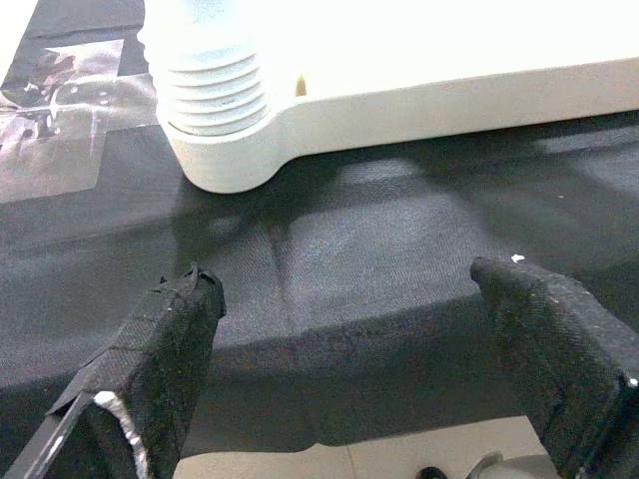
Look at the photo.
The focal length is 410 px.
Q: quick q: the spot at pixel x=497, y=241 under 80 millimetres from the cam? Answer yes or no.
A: No
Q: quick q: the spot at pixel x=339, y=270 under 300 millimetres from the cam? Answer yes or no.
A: Yes
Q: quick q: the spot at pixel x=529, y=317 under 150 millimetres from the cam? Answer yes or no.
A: Yes
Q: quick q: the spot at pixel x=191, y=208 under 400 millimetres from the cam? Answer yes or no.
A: Yes
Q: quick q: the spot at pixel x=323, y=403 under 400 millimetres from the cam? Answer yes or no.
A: Yes
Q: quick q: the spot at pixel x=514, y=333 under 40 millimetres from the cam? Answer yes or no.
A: No
